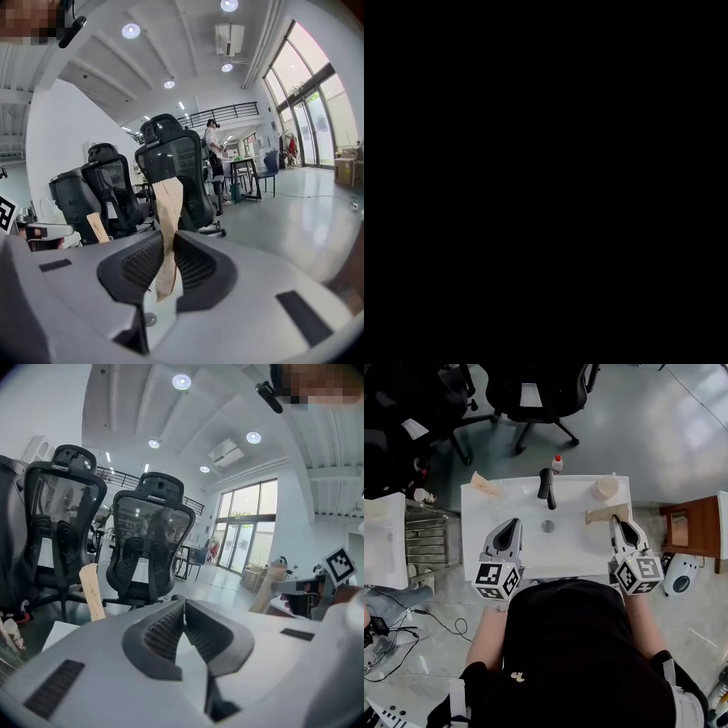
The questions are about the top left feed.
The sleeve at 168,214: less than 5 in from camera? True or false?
true
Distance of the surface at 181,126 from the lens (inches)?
The camera is 24.9 in from the surface at 181,126.
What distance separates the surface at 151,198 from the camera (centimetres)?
Close to 110.0 cm.
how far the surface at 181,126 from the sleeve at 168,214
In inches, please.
roughly 25.8 in
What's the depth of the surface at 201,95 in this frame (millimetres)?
The surface at 201,95 sits about 4935 mm away.
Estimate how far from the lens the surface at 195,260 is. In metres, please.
It's 0.079 m away.
